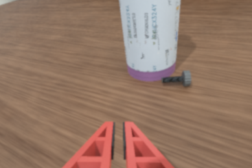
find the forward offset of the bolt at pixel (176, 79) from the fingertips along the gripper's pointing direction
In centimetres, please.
11.3 centimetres more.
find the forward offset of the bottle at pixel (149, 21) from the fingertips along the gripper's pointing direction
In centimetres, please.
10.6 centimetres more.
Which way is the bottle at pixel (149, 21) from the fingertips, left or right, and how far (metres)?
Best guess: 0.032 metres right.
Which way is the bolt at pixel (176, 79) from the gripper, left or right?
Right, judging by the image.
